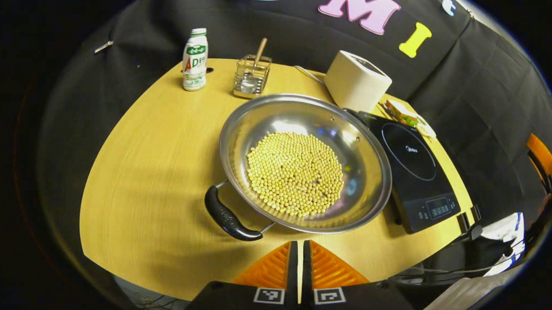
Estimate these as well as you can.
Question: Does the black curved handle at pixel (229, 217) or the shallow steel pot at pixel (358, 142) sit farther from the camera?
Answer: The shallow steel pot

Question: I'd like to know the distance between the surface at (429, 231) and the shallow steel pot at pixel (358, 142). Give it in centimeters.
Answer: ~30 cm

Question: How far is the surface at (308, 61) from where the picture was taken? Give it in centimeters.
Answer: ~71 cm

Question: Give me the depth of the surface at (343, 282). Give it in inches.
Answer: ~3 in

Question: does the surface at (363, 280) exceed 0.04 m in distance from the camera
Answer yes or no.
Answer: Yes

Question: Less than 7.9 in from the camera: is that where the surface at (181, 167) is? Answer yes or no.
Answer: No

